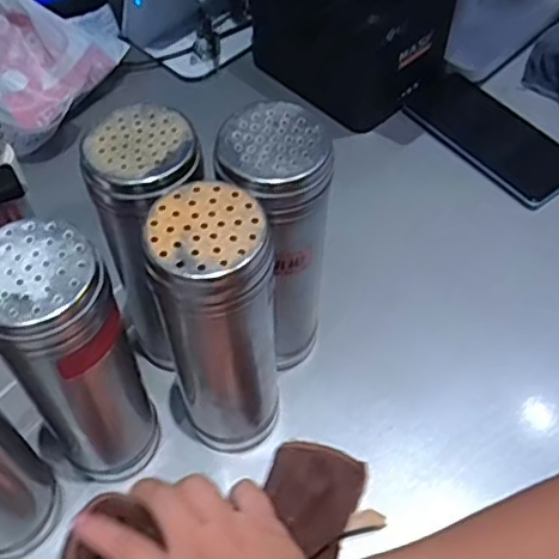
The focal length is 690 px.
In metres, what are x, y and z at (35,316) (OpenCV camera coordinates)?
(-0.106, 0.016, 0.300)

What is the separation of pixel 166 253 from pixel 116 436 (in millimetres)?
160

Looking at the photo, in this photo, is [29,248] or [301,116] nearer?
[29,248]

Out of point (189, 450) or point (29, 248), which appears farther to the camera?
point (189, 450)

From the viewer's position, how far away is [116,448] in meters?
0.437

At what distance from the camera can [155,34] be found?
702 mm

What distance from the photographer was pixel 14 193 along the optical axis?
1.380 ft

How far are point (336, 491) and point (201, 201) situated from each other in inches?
8.57

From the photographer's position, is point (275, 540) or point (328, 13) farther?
point (328, 13)

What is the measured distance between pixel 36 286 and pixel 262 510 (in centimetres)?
19.7

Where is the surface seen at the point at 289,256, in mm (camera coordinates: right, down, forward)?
(5, -13, 398)

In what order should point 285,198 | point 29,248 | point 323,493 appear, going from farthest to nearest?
point 323,493, point 285,198, point 29,248

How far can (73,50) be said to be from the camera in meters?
0.626

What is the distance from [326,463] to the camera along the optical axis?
459 mm

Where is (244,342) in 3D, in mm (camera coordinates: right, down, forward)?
(-20, 36, 394)

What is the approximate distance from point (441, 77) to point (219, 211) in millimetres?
412

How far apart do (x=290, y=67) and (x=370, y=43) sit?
109 mm

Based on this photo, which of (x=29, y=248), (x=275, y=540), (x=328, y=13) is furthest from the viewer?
(x=328, y=13)

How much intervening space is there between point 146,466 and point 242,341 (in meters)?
0.136

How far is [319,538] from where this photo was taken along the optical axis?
0.424 metres

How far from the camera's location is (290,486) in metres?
0.446

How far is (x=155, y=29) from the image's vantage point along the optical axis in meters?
0.700

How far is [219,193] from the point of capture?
339mm
